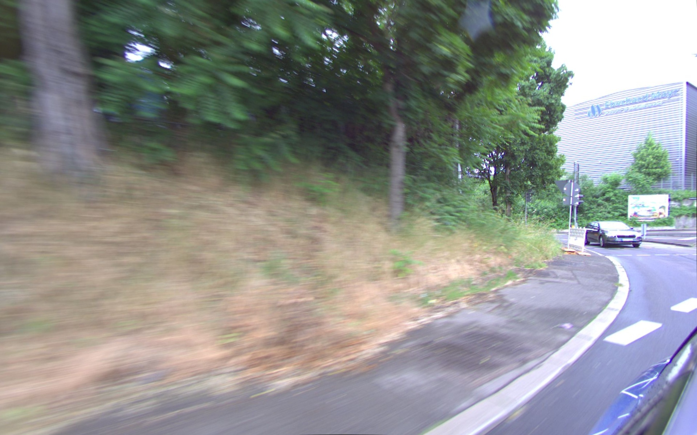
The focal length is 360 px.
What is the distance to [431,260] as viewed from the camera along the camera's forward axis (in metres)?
6.95

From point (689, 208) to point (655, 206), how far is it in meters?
3.53

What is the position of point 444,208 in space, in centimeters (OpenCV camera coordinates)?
(229, -11, 823)

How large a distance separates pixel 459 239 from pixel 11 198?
7186 mm

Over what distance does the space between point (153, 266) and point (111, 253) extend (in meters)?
0.53

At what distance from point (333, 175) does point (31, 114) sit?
460 cm

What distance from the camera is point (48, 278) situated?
3493 millimetres

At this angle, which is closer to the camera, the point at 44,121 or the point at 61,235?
the point at 61,235

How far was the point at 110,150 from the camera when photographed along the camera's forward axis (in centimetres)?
504

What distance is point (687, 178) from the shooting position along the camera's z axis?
1721 inches

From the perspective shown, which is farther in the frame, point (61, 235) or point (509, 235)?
point (509, 235)

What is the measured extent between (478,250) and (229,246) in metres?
6.24

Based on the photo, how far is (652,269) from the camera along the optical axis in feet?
35.8

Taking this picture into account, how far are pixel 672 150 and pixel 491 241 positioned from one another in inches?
1897

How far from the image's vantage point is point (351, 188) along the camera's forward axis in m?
7.69

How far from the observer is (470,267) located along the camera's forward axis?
316 inches

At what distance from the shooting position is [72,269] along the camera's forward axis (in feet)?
11.7

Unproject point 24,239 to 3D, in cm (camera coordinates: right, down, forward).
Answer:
(-337, 27, 379)

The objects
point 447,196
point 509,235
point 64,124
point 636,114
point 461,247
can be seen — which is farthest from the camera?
point 636,114

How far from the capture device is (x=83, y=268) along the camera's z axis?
12.1ft

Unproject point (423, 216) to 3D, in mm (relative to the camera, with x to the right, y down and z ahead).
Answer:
(1796, 65, 8165)

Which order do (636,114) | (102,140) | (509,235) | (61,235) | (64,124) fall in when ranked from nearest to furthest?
1. (61,235)
2. (64,124)
3. (102,140)
4. (509,235)
5. (636,114)
